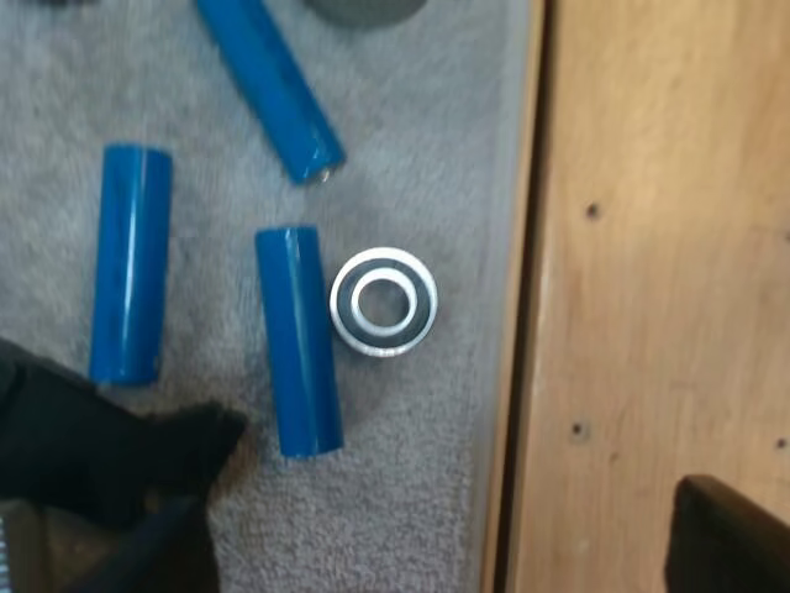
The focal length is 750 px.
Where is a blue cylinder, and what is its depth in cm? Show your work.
Position in the image: (289, 253)
Edges: (286, 227), (313, 454)
Apparent size = sqrt((313 - 286)**2 + (454 - 227)**2) = 229 px
Physical size ~ 6.1 cm
Depth = focal length * physical size / apparent size = 750 * 6.1 / 229 = 20.0 cm
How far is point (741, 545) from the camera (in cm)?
7.9
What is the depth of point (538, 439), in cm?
22.8
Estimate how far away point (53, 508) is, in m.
0.189
